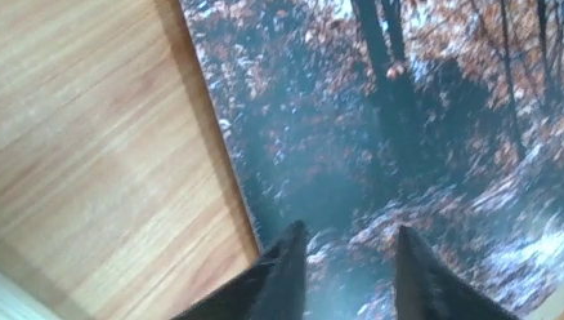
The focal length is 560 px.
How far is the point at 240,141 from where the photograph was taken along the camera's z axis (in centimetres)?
20.8

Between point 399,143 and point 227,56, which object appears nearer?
point 227,56

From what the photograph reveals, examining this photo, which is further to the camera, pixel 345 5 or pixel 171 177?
pixel 345 5

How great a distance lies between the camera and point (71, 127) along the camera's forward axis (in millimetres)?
176

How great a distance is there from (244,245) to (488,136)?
151mm

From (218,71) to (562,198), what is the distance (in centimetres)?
26.2

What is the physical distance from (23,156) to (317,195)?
111mm

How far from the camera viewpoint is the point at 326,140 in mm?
230

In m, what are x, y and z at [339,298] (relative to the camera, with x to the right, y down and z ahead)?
(0.027, 0.064, 0.255)

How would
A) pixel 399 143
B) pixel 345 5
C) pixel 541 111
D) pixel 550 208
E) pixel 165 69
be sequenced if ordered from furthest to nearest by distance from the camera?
pixel 550 208 > pixel 541 111 > pixel 399 143 > pixel 345 5 > pixel 165 69

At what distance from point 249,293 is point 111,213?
0.10m

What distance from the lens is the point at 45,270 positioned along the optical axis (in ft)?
0.58

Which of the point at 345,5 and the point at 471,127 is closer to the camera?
the point at 345,5

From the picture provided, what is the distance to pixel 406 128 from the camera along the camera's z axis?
10.06 inches

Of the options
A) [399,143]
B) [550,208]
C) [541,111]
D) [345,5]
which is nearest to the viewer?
[345,5]

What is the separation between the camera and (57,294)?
7.07 inches

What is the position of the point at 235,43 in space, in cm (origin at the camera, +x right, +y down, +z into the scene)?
(-1.6, -4.1, 19.9)

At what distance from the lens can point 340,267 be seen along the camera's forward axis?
25.1cm

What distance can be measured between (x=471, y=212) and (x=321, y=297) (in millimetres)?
106

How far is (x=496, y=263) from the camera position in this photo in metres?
0.32

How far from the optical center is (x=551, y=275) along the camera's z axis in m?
0.36

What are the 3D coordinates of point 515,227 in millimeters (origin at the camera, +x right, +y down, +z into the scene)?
(143, 41, 326)

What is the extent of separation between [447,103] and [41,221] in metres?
0.18
